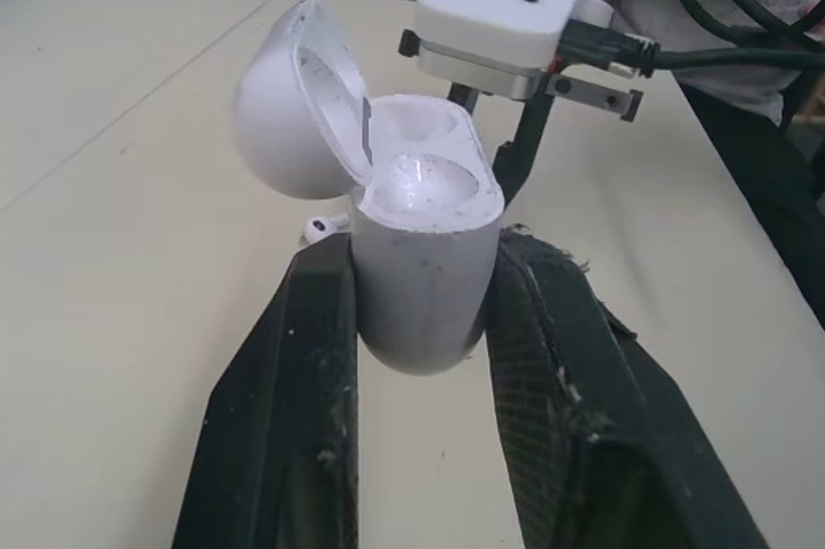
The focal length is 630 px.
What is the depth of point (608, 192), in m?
0.37
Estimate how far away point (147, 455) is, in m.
0.20
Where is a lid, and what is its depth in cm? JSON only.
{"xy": [302, 110], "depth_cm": 7.8}
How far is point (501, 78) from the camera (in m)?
0.20
